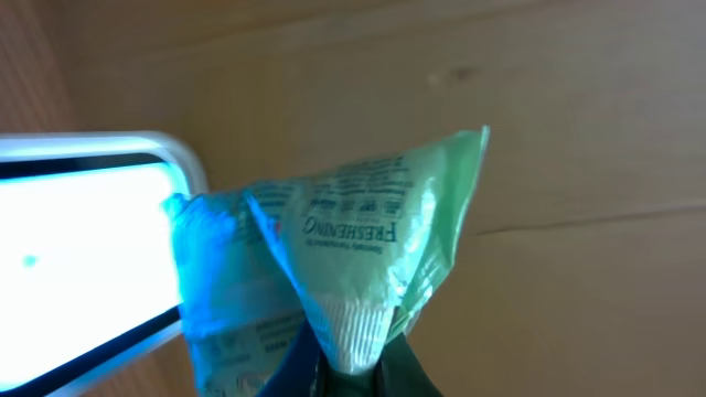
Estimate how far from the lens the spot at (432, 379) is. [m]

0.259 m

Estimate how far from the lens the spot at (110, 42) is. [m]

0.222 m

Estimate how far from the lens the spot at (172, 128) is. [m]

0.231 m

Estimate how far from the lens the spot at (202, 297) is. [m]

0.110 m

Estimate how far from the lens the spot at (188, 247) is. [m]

0.114 m

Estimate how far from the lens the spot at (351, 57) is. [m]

0.215 m

